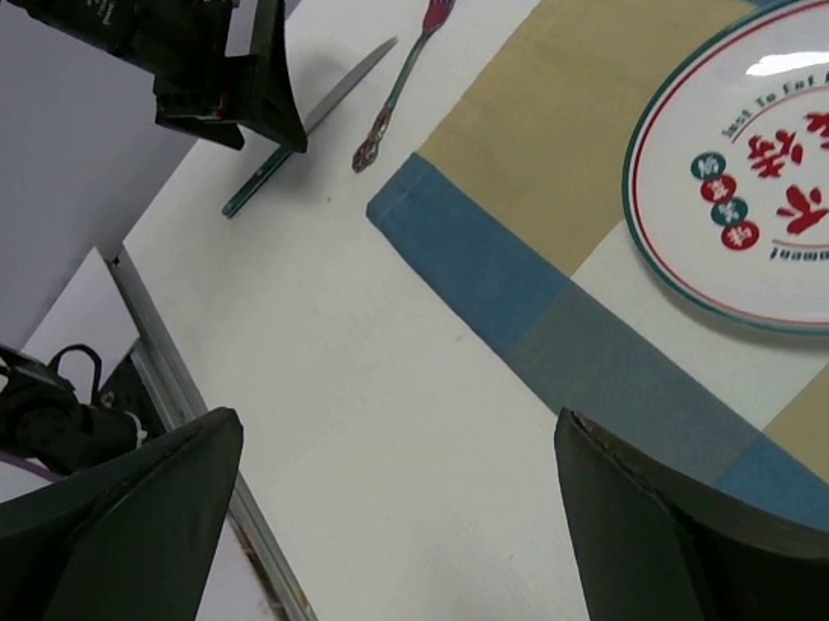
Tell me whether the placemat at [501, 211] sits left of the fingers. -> No.
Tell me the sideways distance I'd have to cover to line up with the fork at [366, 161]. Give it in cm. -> Left by 4 cm.
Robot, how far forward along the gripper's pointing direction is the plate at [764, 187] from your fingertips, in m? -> Around 0.20 m.
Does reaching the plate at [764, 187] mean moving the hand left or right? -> Right.
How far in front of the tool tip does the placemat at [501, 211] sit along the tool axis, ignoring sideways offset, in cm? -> Around 26 cm.
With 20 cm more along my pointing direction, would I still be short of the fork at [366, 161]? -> Yes.
